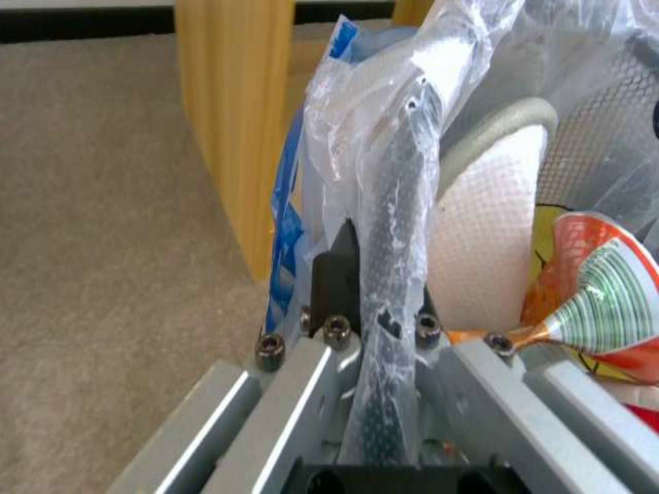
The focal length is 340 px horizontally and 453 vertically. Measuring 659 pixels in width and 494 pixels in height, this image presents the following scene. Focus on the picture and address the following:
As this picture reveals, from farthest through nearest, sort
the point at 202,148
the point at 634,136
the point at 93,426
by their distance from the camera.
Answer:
the point at 202,148, the point at 93,426, the point at 634,136

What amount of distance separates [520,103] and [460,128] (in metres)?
0.027

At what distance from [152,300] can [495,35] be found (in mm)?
486

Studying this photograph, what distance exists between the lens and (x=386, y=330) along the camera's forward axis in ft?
0.303

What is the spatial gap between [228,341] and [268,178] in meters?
0.183

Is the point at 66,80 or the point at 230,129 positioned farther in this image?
the point at 66,80

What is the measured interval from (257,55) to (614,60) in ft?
1.070

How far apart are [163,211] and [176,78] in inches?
12.39

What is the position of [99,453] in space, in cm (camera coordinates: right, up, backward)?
(-25.6, -17.3, -37.2)

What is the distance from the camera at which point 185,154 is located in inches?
25.10

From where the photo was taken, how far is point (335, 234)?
0.134m

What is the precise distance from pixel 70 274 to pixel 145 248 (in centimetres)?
9.9

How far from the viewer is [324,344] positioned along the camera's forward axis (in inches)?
3.57

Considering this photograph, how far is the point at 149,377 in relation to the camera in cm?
42.4

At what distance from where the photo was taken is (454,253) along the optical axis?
0.156 m

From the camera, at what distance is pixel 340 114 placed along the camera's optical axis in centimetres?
12.8

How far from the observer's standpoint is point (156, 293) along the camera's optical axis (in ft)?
1.583

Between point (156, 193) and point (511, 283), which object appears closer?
point (511, 283)

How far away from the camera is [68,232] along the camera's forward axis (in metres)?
0.497

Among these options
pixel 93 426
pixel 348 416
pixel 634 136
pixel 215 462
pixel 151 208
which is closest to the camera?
pixel 215 462

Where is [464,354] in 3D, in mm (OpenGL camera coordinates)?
(35, -20, -84)

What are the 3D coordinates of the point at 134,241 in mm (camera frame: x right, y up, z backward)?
(-299, 9, -517)

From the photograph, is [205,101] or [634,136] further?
[205,101]
